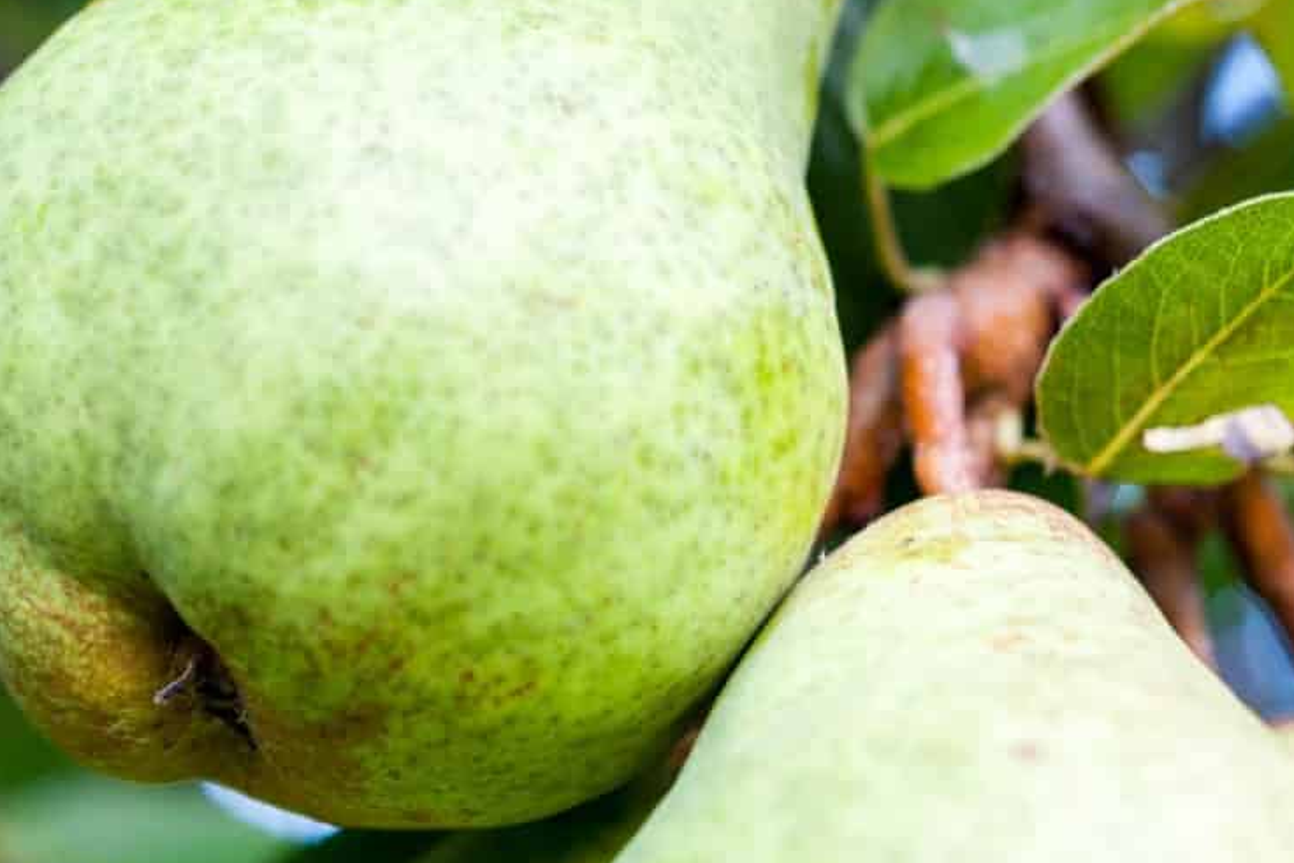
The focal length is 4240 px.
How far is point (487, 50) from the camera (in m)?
0.336
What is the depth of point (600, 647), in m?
0.336
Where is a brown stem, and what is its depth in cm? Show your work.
Position in the image: (936, 394)
Opposite edges: (925, 294), (946, 491)
Size in pixels = √((946 − 925)² + (491 − 294)²) = 198 px
Actual size ≈ 1.7 cm
Distance = focal length × actual size / size in pixels = 4240 × 1.7 / 198 = 36.4 cm
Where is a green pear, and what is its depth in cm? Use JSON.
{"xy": [410, 304], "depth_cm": 32.4}
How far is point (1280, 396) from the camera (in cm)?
35.6
